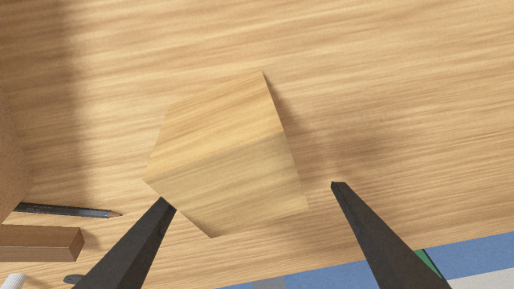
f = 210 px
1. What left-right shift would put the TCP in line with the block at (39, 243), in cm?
Around 19.1 cm left.
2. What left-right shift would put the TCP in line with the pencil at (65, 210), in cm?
Around 16.2 cm left.
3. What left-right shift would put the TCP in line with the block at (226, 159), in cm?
Around 1.3 cm left.
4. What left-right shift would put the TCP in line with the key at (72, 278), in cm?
Around 23.5 cm left.
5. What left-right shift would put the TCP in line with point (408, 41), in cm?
Around 8.9 cm right.
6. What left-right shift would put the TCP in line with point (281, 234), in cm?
Around 3.0 cm right.
